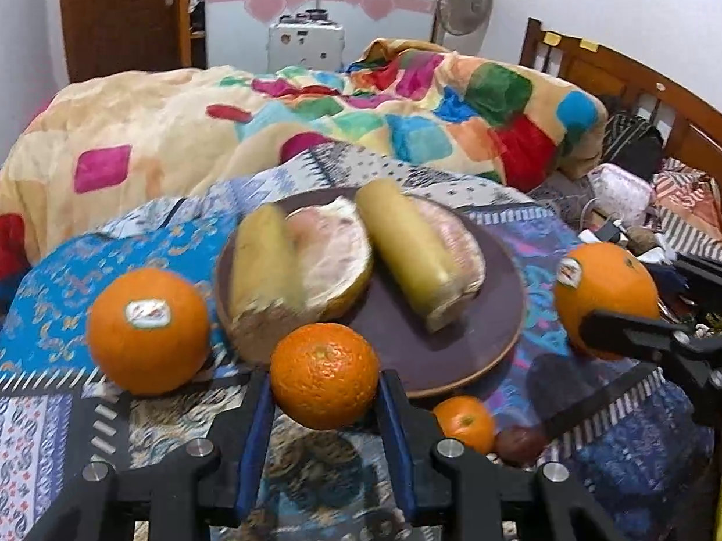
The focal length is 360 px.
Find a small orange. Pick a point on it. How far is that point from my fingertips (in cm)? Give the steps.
Where the fingertips would meet: at (326, 383), depth ≈ 13.1 cm
Small orange: at (324, 367), depth ≈ 10.6 cm
Ahead = object depth − fingertip depth = 10.6 − 13.1 = -2.5 cm
Right of the fingertips ≈ -0.1 cm
Down from the fingertips ≈ -1.2 cm
Distance = √(ahead² + right² + down²) = √((-2.5)² + (-0.1)² + (-1.2)²) = 2.8 cm
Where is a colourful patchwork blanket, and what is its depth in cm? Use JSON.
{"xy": [120, 142], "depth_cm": 44.4}
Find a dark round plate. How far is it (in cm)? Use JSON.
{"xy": [446, 359], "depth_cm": 17.6}
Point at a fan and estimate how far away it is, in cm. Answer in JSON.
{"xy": [472, 5], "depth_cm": 121.7}
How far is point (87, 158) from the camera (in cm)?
41.8
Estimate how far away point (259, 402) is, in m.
0.099
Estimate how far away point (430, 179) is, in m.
0.392
